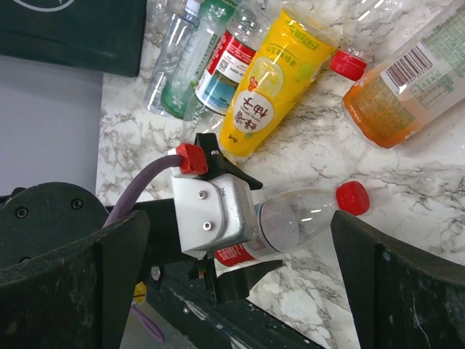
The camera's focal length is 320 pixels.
Along the image's vertical axis, the yellow bottle seen at column 300, row 43 is displaced from the red-labelled bottle seen at column 293, row 229 in this direction: up.
In image coordinates, the red-labelled bottle seen at column 293, row 229 lies on the following side of the gripper: right.
From the yellow bottle seen at column 300, row 43, the jaws are off to the left as seen in the photo.
